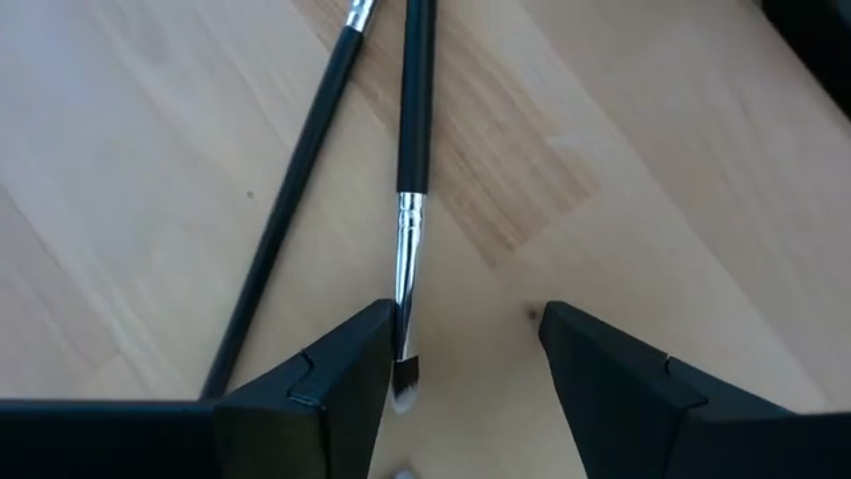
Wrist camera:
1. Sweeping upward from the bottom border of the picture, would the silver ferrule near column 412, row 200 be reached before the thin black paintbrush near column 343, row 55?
Yes.
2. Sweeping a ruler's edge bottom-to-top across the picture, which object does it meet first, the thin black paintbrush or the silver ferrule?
The silver ferrule.
